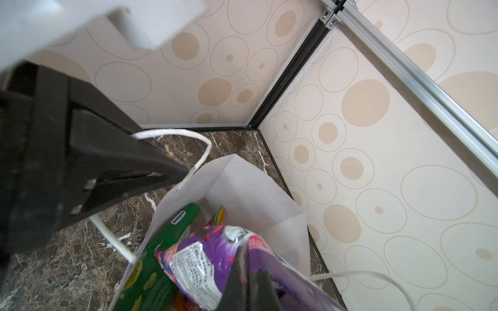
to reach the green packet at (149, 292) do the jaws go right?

no

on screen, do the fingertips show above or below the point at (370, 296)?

above

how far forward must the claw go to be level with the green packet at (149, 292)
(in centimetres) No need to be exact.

5 centimetres

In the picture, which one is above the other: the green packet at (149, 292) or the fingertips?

the fingertips

